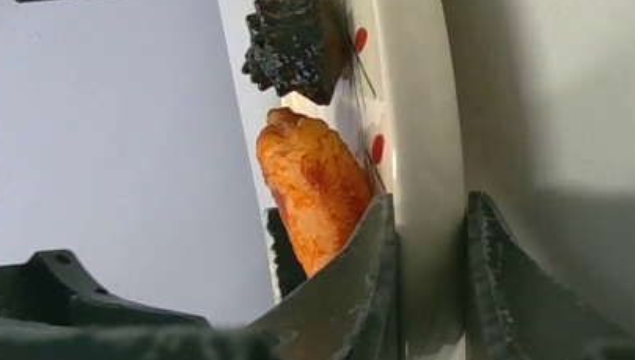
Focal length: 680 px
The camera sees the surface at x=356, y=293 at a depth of 3.6 in.
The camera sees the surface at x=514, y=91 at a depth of 4.8 in.
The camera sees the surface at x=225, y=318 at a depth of 31.8 in.
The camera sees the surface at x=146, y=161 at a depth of 31.2 in.
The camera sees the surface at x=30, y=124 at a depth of 30.5 in.
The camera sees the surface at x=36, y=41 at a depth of 30.5 in.
